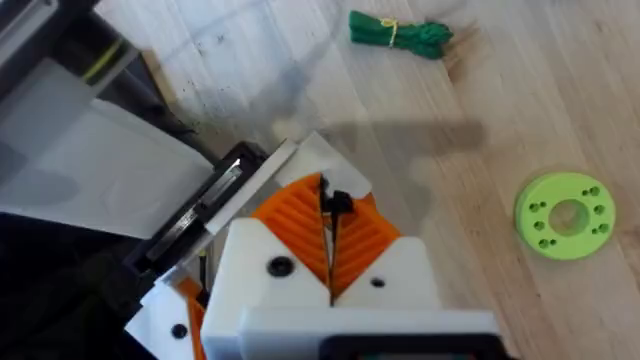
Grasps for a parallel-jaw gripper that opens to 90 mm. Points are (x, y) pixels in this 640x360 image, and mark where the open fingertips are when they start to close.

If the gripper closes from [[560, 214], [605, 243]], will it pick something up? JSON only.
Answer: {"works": true}

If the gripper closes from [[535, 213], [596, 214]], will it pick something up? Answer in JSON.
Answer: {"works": false, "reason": "too_narrow"}

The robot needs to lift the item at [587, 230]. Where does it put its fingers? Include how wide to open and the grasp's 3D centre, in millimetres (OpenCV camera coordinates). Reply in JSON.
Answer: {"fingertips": [[500, 209], [561, 209]], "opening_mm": 59, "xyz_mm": [212, 35, 375]}

